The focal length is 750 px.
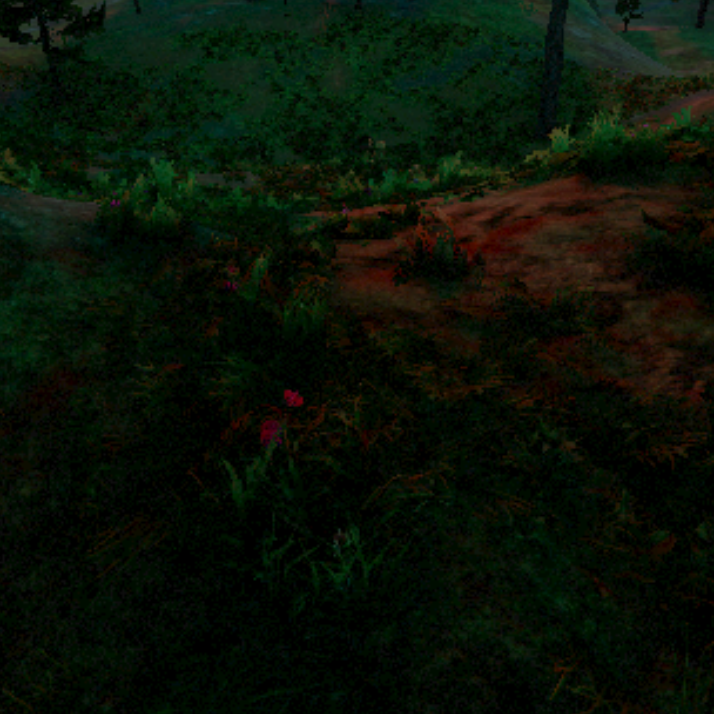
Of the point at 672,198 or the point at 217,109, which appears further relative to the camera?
the point at 217,109

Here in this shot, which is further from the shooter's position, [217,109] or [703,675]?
[217,109]

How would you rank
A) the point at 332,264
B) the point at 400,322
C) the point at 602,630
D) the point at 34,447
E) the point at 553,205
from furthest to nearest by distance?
the point at 553,205 > the point at 332,264 > the point at 400,322 > the point at 34,447 > the point at 602,630

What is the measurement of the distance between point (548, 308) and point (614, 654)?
2.03 metres

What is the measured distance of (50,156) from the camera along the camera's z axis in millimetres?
14473

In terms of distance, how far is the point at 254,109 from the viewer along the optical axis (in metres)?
31.5

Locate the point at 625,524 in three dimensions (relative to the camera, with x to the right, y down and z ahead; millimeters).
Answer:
(825, 526, 2466)

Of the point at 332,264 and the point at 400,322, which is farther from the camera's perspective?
the point at 332,264

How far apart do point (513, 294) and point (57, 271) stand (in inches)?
88.5

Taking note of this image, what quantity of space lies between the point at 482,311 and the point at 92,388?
1.89m

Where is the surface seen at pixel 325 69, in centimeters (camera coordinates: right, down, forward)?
(-155, -1259, 3291)

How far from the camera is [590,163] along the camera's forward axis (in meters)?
6.33

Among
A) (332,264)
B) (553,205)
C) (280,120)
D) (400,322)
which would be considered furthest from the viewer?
(280,120)

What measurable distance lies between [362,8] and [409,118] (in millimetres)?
9494

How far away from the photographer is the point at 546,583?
7.23 feet

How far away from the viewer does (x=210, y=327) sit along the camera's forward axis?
113 inches

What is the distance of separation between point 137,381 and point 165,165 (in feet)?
16.7

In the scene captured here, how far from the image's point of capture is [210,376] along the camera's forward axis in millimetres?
2822

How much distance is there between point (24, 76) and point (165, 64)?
6.44m

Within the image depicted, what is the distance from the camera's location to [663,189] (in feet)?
17.8

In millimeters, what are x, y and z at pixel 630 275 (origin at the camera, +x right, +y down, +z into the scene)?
(1394, -423, 4098)

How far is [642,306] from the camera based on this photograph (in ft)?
12.4

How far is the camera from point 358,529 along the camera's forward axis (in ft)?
7.06
